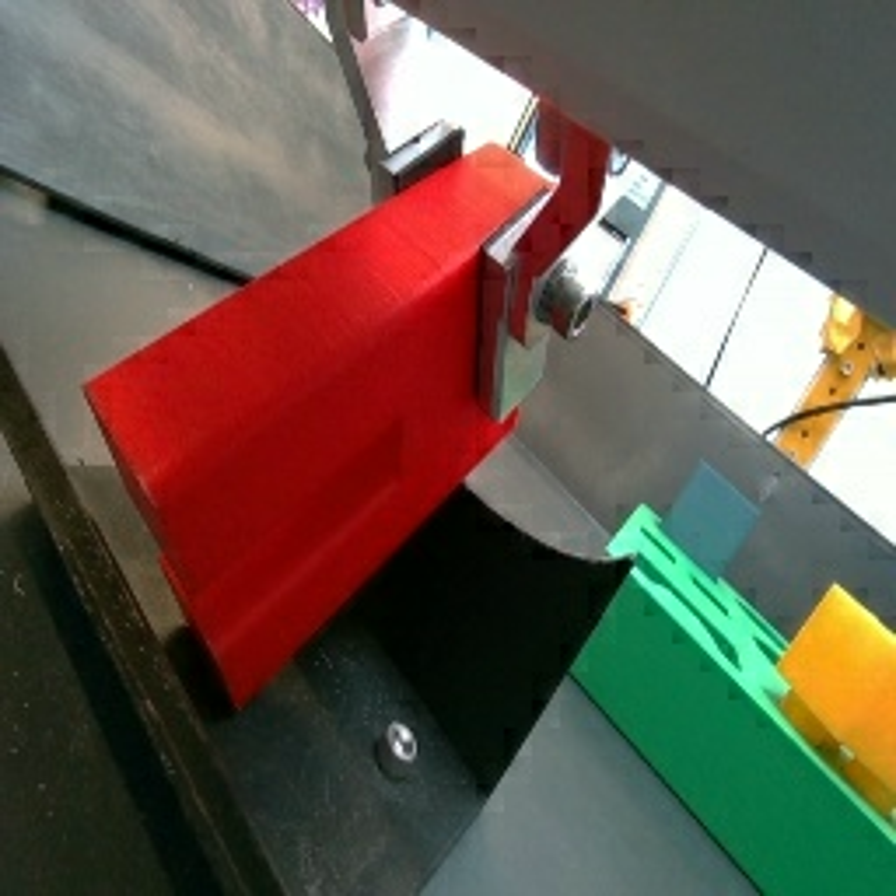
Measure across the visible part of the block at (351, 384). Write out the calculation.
Physical size ≈ 6.4 cm
Endpoints: (280, 268), (430, 513)
Size in the image = √((430 − 280)² + (513 − 268)²) = 287 px
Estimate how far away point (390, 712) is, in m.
0.158
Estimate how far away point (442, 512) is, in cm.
16.8
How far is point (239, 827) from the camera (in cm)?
7.3
